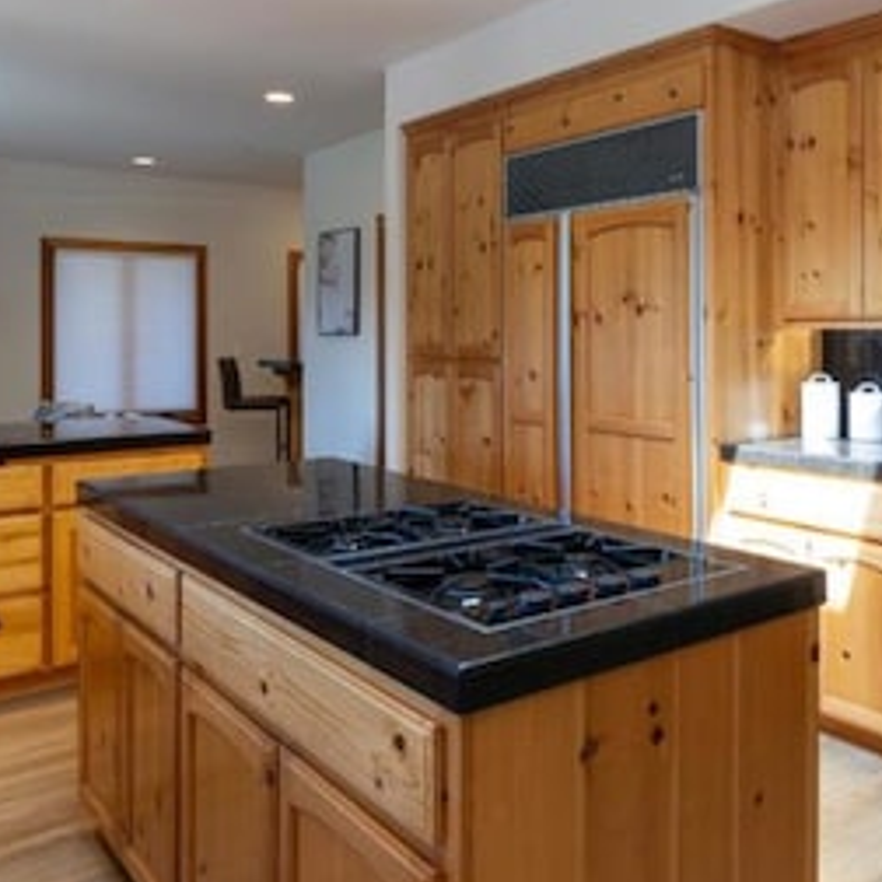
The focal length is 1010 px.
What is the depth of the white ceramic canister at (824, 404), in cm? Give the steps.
Edges: (820, 370), (821, 446)
True size ≈ 25.4 cm
Apparent size = √((821 − 820)² + (446 − 370)²) = 76 px
Distance = focal length × true size / apparent size = 1010 × 25.4 / 76 = 337.6 cm
